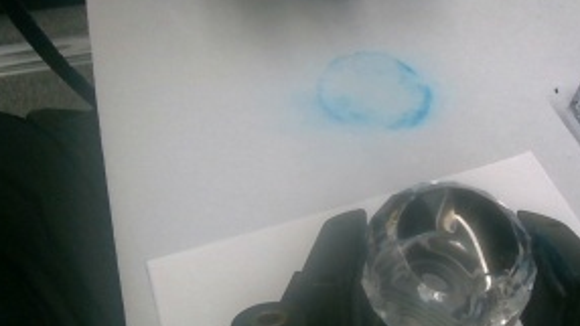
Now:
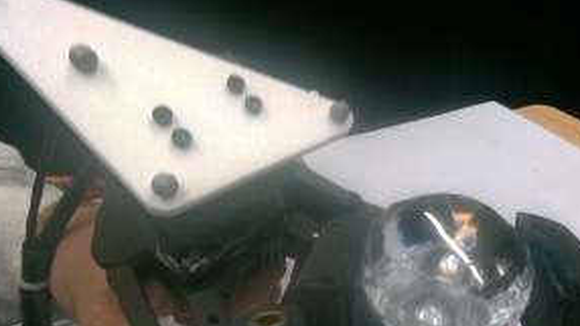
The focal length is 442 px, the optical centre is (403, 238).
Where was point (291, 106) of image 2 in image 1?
out of view
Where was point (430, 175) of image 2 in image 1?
out of view
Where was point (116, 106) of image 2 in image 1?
out of view
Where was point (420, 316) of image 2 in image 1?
moved
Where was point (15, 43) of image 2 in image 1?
out of view
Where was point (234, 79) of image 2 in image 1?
out of view
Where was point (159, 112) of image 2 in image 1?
out of view
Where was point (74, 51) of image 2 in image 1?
out of view
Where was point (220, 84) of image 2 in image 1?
out of view
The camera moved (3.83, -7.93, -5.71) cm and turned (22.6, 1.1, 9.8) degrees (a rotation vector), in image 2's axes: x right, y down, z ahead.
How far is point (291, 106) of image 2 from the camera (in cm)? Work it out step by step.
Match in image 1: out of view, so can't triangulate
Depth ≈ 11.9 cm
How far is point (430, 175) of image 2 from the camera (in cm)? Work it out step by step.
Match in image 1: out of view, so can't triangulate
Depth ≈ 45.3 cm
